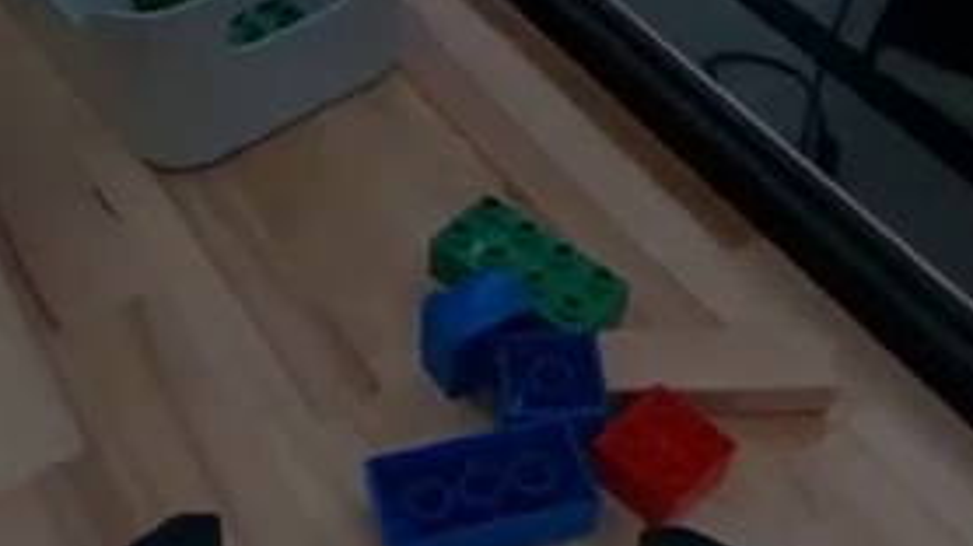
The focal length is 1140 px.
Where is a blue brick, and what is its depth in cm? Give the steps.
Location: (484, 498)
Endpoints: (374, 520), (590, 472)
Size in pixels = sqrt((590 - 374)**2 + (520 - 472)**2) = 221 px
Actual size ~ 6.6 cm
Distance = focal length * actual size / size in pixels = 1140 * 6.6 / 221 = 34.0 cm
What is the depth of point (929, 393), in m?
0.377
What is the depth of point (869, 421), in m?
0.371
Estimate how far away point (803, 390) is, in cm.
36.6
